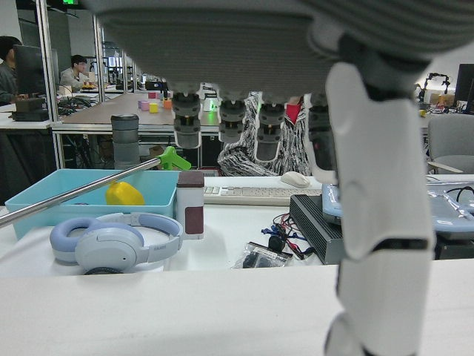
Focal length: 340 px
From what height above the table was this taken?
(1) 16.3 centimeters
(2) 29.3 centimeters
(2) 29.3 centimeters

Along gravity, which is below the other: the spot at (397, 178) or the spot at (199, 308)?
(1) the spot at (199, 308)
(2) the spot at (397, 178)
(1) the spot at (199, 308)

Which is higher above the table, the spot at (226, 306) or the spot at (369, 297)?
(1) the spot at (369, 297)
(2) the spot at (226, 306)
(1) the spot at (369, 297)

